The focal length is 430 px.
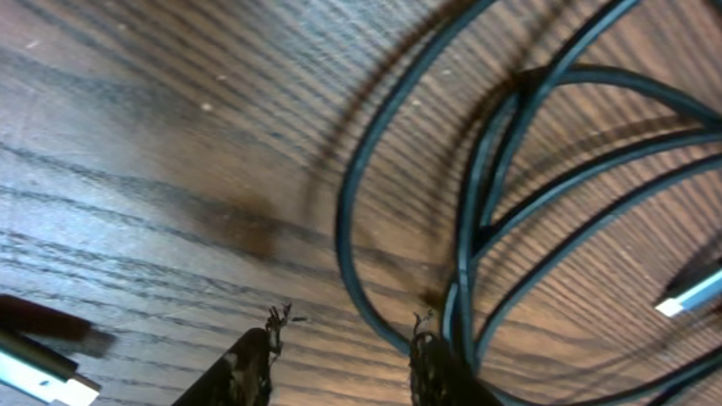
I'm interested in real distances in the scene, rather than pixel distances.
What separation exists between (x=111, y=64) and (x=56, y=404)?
9.3cm

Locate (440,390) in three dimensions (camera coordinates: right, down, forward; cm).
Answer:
(1.3, 3.0, 7.0)

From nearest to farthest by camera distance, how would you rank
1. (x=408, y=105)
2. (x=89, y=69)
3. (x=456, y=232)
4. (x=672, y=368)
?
(x=89, y=69)
(x=408, y=105)
(x=456, y=232)
(x=672, y=368)

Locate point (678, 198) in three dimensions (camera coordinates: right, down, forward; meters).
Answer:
(0.110, -0.002, 0.152)

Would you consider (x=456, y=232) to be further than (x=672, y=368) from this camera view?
No

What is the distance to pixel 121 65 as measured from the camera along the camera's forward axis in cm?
8.4

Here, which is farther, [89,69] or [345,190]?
[345,190]

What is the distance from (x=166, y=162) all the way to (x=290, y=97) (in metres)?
0.031

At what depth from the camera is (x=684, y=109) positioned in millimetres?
129

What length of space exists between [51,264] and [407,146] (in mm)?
90

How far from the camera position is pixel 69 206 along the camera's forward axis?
3.62 inches

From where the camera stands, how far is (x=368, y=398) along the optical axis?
148 mm

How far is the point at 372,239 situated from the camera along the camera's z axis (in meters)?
0.120

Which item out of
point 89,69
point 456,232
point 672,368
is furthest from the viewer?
point 672,368

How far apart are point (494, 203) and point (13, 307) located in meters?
0.124

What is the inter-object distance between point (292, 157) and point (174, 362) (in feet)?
0.223

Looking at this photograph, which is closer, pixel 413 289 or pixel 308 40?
pixel 308 40

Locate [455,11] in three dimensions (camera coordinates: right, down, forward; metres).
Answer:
(0.022, -0.044, 0.100)

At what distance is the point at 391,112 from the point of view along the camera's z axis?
104mm

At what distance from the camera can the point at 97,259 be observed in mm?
99

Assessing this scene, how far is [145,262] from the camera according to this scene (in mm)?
103

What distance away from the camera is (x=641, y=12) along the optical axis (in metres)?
0.115

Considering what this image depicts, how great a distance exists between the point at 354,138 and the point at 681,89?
102 mm
